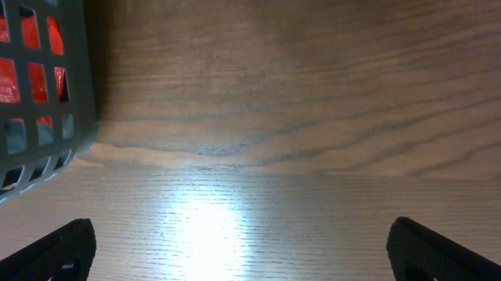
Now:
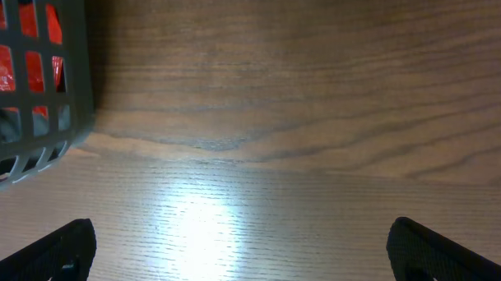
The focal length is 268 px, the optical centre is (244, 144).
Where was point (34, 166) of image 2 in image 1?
[40, 175]
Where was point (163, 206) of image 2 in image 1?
[168, 213]
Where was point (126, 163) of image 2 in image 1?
[129, 171]
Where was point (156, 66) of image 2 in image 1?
[156, 76]
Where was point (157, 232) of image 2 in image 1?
[163, 239]
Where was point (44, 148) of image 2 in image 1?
[49, 157]
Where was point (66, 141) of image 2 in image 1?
[70, 150]
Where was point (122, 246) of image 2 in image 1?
[129, 254]
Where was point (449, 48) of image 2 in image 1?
[445, 44]
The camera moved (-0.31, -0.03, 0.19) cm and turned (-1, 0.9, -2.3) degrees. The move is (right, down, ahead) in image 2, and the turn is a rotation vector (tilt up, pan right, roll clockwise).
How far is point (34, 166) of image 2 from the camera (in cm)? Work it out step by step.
Same point in image 1: (40, 175)
Lens distortion: small
Corrected for the turn = (40, 175) rotated by (1, -0.9, 2.3) degrees = (33, 162)
Shift in y = 162 - 166 = -4 px, too small to triangulate
Depth ~ 18.9 cm
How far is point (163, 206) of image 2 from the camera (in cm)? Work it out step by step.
Same point in image 1: (168, 213)
Lens distortion: small
Corrected for the turn = (168, 213) rotated by (1, -0.9, 2.3) degrees = (161, 205)
Shift in x = 161 - 163 = -2 px, too small to triangulate
Depth ~ 26.2 cm
